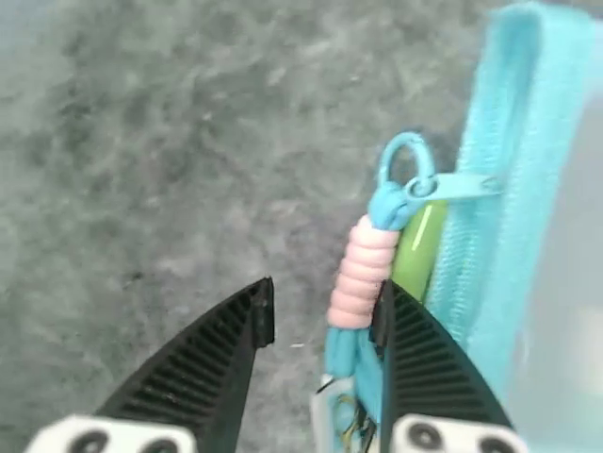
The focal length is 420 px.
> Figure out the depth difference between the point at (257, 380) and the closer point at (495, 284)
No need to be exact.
3 centimetres
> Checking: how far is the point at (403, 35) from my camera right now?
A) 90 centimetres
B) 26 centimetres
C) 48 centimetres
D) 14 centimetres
D
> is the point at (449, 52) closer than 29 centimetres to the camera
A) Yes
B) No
A
